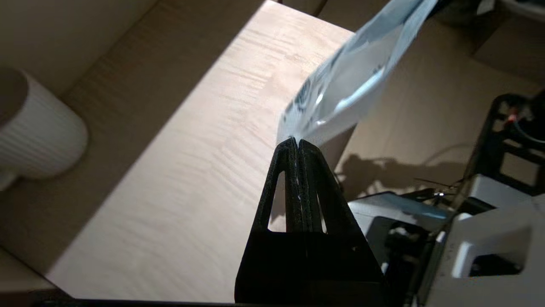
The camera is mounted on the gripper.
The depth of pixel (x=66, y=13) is 13 in.
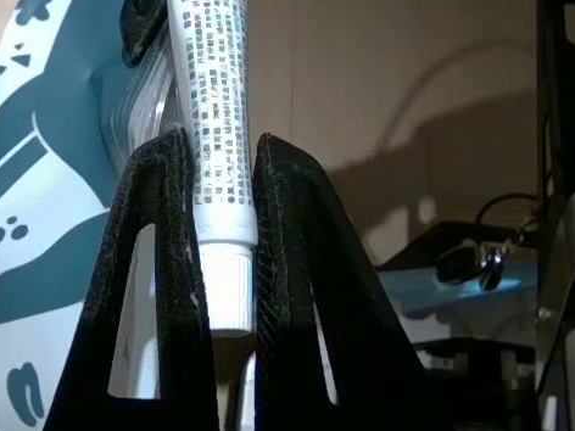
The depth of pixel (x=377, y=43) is 50 in.
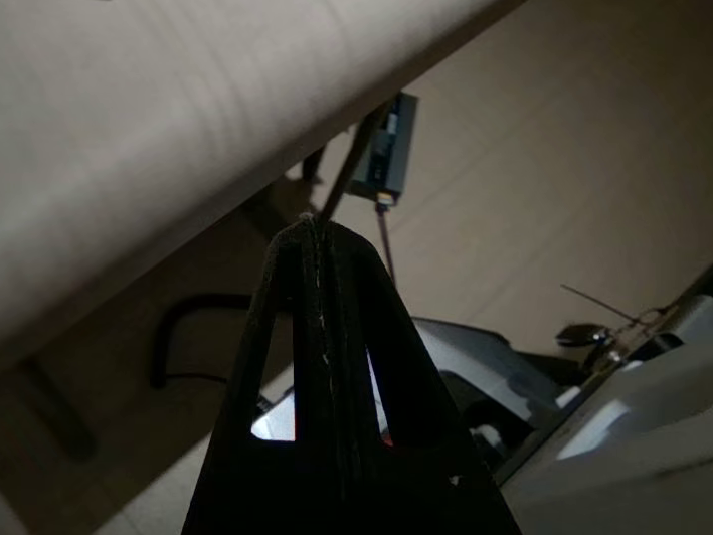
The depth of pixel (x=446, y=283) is 46 in.
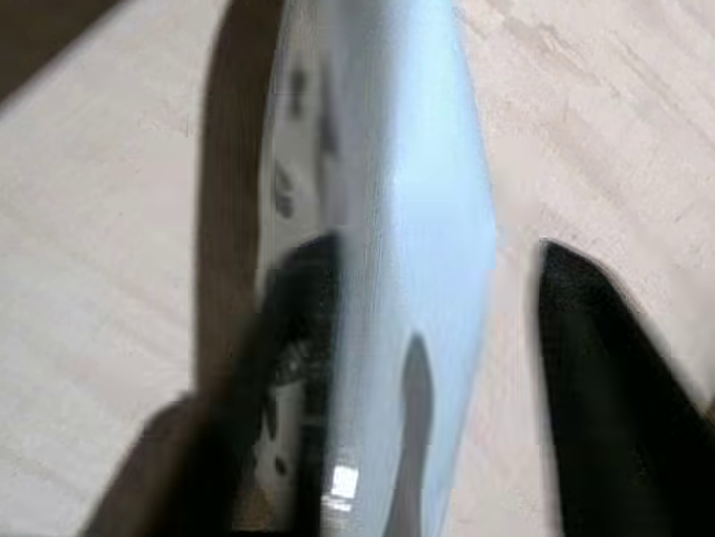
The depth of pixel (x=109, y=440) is 8 in.
